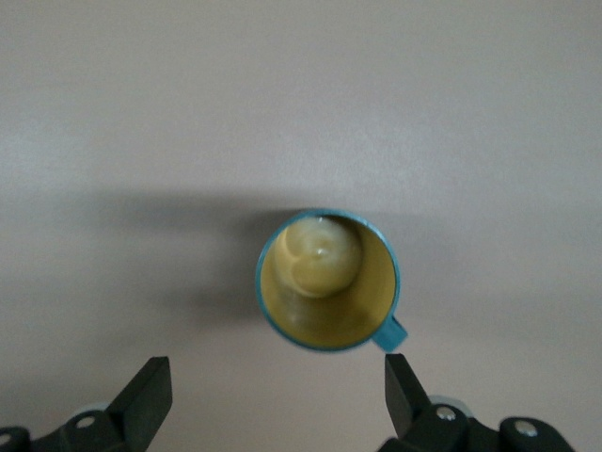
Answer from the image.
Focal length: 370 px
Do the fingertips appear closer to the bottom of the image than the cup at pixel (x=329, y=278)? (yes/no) yes
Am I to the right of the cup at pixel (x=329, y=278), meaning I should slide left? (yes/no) no
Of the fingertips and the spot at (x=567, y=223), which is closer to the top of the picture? the spot at (x=567, y=223)
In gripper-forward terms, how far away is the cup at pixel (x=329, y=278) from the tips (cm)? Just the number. 14.2
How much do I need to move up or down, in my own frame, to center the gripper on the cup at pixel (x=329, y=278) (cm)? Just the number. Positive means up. 0.1
